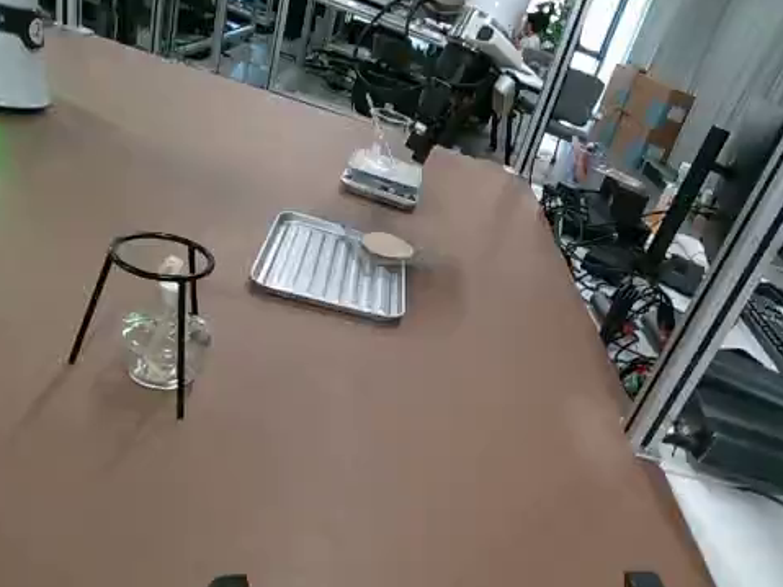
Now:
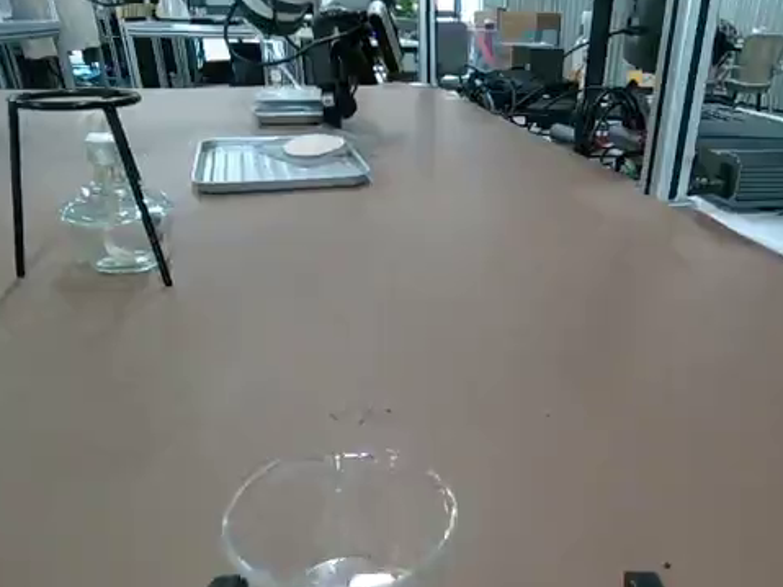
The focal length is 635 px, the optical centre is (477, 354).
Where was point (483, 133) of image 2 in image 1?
[534, 274]
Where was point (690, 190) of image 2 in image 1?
[667, 437]
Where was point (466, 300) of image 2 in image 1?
[406, 526]
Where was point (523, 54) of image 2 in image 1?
[612, 186]
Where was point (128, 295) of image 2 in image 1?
[144, 418]
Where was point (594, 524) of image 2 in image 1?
out of view
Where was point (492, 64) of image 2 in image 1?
[582, 180]
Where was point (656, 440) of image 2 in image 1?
out of view
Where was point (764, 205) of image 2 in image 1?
[728, 475]
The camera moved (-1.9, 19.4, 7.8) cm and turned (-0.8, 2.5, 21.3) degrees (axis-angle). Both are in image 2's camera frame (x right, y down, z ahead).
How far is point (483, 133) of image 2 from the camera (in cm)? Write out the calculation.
Match in image 1: (534, 274)
Lens distortion: small
With the camera's turn undone = (534, 274) rotated by (0.8, -2.5, -21.3) degrees = (472, 255)
Disparity in y = 255 - 133 = 122 px
Pixels from centre = 255 - 354 = -99 px
Depth = (focal length · move down - pixels from centre · move ahead) / disparity = (635 · 19.4 - (-99) · 7.8) / 122 = (12319 - (-772.2)) / 122 = 13091.2 / 122 = 107.3 cm
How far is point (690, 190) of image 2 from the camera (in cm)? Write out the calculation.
Match in image 1: (667, 437)
Lens distortion: small
With the camera's turn undone = (667, 437) rotated by (0.8, -2.5, -21.3) degrees = (653, 359)
Disparity in y = 359 - 190 = 169 px
Pixels from centre = 359 - 354 = 5 px
Depth = (focal length · move down - pixels from centre · move ahead) / disparity = (635 · 19.4 - 5 · 7.8) / 169 = (12319 - 39) / 169 = 12280 / 169 = 72.7 cm
